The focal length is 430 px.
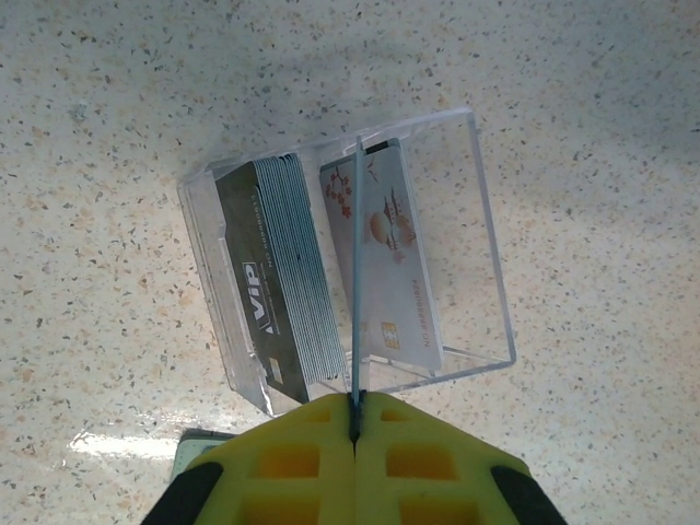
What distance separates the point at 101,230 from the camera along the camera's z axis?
0.19m

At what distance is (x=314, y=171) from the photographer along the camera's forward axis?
21.0 centimetres

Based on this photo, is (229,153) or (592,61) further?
(592,61)

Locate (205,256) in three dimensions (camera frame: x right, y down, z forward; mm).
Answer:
(-69, -3, 202)

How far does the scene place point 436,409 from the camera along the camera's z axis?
235mm

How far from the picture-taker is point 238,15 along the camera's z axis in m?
0.20

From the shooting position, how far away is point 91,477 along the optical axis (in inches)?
7.82

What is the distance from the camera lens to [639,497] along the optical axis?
0.27 meters

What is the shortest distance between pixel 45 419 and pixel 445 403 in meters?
0.20

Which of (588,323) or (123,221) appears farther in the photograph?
(588,323)

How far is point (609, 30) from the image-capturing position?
24.0 centimetres

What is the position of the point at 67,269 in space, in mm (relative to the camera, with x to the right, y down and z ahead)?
(-127, 3, 190)

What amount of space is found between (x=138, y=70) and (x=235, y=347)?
0.443 feet

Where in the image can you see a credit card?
[358,273]

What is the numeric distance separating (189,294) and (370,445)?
15.7 cm

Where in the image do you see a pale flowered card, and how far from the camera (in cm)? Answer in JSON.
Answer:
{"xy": [383, 263], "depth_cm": 17.0}

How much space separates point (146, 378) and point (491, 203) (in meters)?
0.20

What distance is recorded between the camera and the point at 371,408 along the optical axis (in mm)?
81

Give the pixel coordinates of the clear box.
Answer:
[481,241]

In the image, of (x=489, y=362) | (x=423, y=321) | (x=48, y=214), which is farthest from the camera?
(x=489, y=362)
